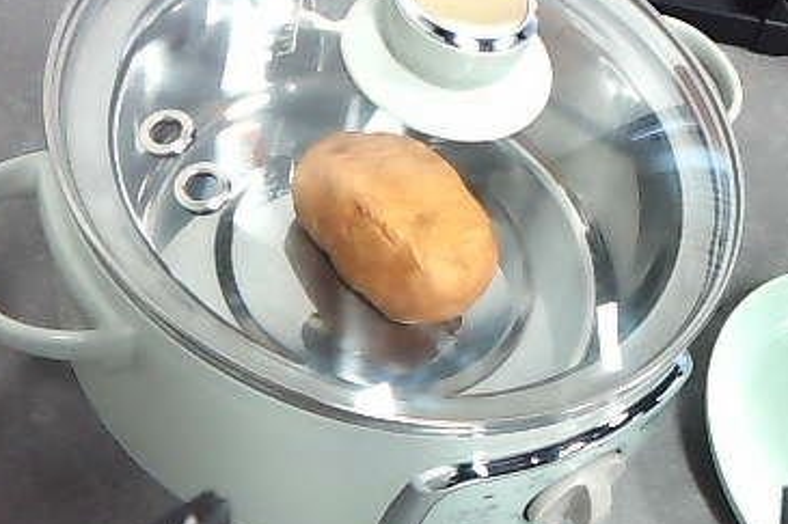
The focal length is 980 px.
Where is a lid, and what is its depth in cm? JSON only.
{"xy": [240, 31], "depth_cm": 39.3}
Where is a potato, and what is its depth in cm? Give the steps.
Location: (389, 212)
Endpoints: (331, 137), (464, 309)
Span in the image = sqrt((464 - 331)^2 + (309 - 137)^2) = 217 px
Actual span: about 8.8 cm
Depth = focal length * actual span / span in the image = 980 * 8.8 / 217 = 39.7 cm
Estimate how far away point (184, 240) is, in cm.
39.4
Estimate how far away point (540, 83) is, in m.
0.325
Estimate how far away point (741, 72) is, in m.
0.638
